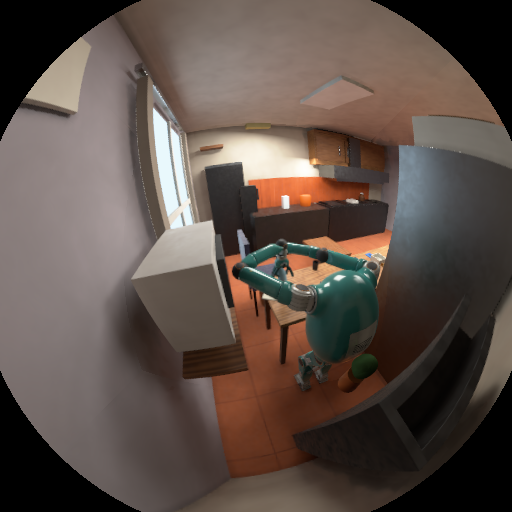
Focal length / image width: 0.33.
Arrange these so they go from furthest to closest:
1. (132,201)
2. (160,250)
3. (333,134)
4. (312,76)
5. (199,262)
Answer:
(333,134), (312,76), (132,201), (160,250), (199,262)

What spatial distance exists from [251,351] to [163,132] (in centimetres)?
234.6

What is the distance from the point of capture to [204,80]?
0.935 meters

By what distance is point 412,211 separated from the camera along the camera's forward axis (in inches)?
29.63

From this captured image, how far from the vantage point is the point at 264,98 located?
153.8cm

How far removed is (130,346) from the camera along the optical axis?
44.3 centimetres

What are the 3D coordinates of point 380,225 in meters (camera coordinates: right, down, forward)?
(3.704, -0.907, 4.026)

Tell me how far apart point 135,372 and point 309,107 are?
3302 mm

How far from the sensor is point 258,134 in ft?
9.557

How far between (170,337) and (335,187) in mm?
4565

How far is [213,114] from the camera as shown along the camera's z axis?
1920 millimetres

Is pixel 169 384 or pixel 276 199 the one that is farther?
pixel 276 199

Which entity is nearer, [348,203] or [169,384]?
[169,384]

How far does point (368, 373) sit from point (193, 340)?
0.728 meters

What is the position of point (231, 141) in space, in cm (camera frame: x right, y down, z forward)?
(-49.9, -233.0, 287.2)

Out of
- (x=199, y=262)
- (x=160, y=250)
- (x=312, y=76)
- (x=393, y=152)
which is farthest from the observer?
(x=393, y=152)

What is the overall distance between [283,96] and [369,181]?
3244mm

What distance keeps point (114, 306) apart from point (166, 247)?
0.991 feet

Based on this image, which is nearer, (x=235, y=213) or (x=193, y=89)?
(x=193, y=89)

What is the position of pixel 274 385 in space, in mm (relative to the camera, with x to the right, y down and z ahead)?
(176, 1230, 1271)

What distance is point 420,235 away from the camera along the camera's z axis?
726 mm

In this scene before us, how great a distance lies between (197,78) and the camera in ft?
2.857

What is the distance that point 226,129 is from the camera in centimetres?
272.5
